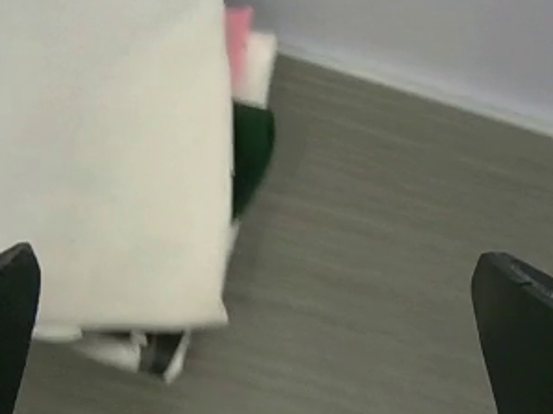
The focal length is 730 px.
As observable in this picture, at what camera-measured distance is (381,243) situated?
507mm

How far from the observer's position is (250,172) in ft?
1.396

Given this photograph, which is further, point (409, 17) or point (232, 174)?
point (409, 17)

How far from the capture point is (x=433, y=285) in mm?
501

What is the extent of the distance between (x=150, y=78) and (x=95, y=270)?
0.111m

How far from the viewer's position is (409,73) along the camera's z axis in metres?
0.549

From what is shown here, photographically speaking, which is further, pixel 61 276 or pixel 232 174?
pixel 232 174

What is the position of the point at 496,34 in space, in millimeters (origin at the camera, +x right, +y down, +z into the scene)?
(148, -116, 482)

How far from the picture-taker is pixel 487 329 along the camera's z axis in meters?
0.145

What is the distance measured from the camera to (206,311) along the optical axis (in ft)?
1.348

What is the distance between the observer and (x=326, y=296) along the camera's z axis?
48.8cm

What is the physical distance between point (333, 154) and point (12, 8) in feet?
0.774

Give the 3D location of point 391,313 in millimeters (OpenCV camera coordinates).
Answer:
(77, 71, 490)

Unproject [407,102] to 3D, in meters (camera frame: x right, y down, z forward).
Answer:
(0.100, -0.080, 0.550)

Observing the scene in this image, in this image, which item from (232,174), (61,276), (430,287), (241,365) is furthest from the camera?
(430,287)

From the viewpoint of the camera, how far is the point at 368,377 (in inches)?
18.63

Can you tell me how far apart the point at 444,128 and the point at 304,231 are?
139 mm

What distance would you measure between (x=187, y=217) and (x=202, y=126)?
0.051m

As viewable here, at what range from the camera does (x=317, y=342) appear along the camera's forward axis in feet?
1.565

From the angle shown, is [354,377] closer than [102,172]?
No

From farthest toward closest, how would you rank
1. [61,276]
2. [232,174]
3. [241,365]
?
[241,365]
[232,174]
[61,276]

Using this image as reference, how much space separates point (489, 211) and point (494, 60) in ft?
0.356

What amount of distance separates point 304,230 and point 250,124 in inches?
4.20
